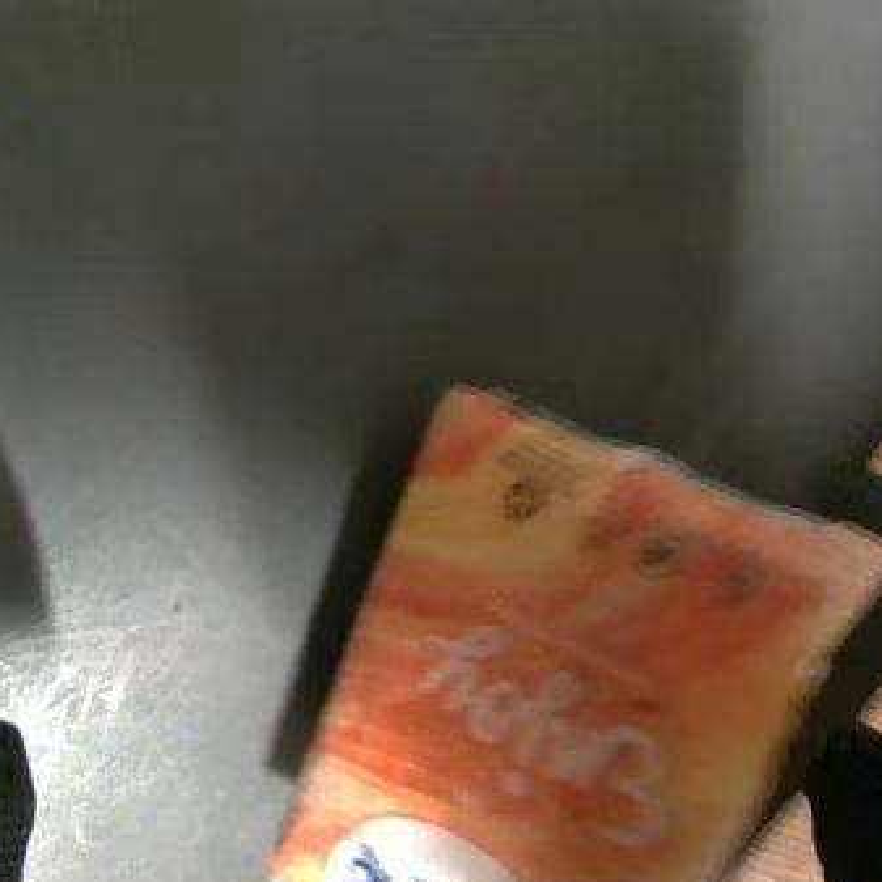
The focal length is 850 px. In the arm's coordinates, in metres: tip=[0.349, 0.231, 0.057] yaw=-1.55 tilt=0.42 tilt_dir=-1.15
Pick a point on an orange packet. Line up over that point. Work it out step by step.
Orange packet: at (579, 694)
Spot straight below the gripper: (364, 707)
Error right in the image ~ 0.020 m
Error up in the image ~ 0.008 m
Image right, in the arm's axes = (cos(yaw), sin(yaw)) = (cos(-1.55), sin(-1.55)) = (0.021, -1.000)
Image up, in the arm's axes = (-sin(yaw), cos(yaw)) = (1.000, 0.021)
Move = error right * image right + error up * image up = 0.020 * (0.021, -1.000) + 0.008 * (1.000, 0.021) = (0.008, -0.020) m
New position = tip + move = (0.349, 0.231) + (0.008, -0.020) = (0.357, 0.211) m
Length of the move = sqrt(0.008**2 + (-0.020)**2) = 0.022 m
Already lined up (within 0.02 m)? 0.022 >= 0.02, so no
